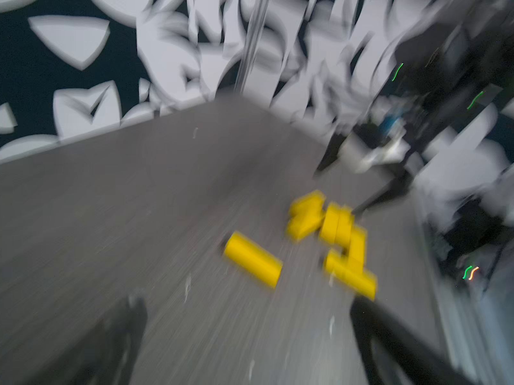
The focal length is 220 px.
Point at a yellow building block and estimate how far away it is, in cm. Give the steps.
Location: (242, 250)
Edge pixels: (228, 240), (279, 276)
Apparent size = √((279 - 228)² + (276 - 240)²) = 62 px
Real size ≈ 8.9 cm
Distance = focal length · real size / apparent size = 220 · 8.9 / 62 = 31.6 cm
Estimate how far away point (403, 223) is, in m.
0.517
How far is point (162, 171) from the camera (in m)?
0.423
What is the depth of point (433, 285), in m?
0.403
